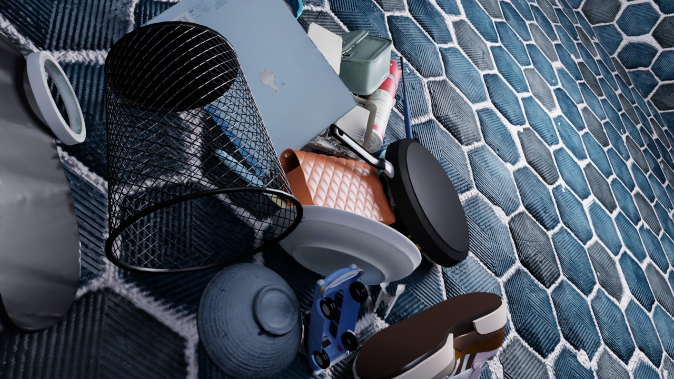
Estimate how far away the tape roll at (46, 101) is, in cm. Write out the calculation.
Edge pixels: (29, 54), (75, 144)
True size: about 10.0 cm
Size in the image = sqrt((75 - 29)^2 + (144 - 54)^2) = 101 px
Focal length: about 480 px
Depth = focal length * true size / size in the image = 480 * 10.0 / 101 = 47.5 cm
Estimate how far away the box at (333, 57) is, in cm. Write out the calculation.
Edge pixels: (319, 25), (352, 158)
True size: about 20.7 cm
Size in the image = sqrt((352 - 319)^2 + (158 - 25)^2) = 137 px
Depth = focal length * true size / size in the image = 480 * 20.7 / 137 = 72.5 cm
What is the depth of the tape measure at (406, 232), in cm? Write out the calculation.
Edge pixels: (394, 210), (422, 253)
True size: about 8.2 cm
Size in the image = sqrt((422 - 394)^2 + (253 - 210)^2) = 51 px
Depth = focal length * true size / size in the image = 480 * 8.2 / 51 = 77.2 cm
